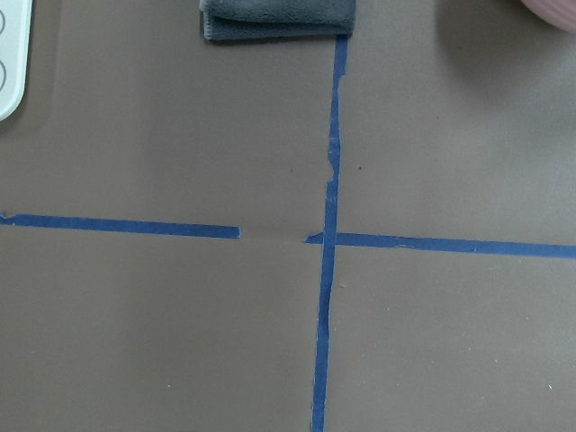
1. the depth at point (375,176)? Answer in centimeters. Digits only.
33.2
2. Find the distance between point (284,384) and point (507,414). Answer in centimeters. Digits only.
17.3
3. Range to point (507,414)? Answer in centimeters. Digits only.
32.0
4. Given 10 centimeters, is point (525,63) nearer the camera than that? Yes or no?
No.
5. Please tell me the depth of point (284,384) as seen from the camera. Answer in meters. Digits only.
0.327
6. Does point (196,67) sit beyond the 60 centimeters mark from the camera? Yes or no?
No.
